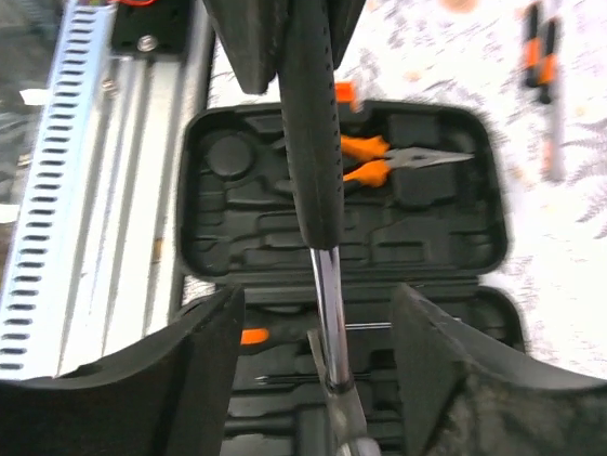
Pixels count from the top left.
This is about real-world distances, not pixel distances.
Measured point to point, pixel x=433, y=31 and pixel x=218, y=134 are 0.232 metres apart.
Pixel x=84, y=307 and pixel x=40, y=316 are 0.033 metres apart.
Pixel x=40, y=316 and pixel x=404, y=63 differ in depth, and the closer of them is pixel x=40, y=316.
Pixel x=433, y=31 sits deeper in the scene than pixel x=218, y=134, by 0.053 metres.
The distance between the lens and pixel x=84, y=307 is 0.330 metres.
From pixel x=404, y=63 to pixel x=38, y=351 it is 0.391 metres.
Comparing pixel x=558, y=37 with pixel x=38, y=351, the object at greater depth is pixel x=558, y=37.
